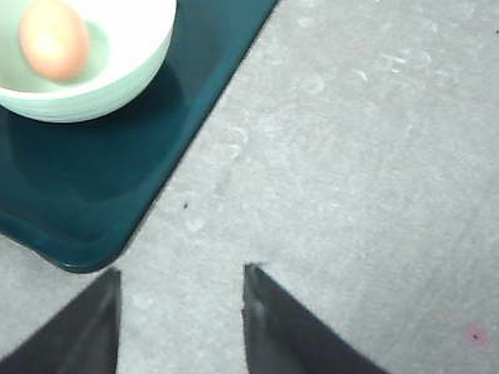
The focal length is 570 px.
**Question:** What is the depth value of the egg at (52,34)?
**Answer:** About 35.5 cm.

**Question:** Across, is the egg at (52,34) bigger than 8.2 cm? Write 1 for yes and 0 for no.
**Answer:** 0

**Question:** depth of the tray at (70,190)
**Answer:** About 33.5 cm.

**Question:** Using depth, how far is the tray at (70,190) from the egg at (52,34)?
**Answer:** About 9.8 cm.

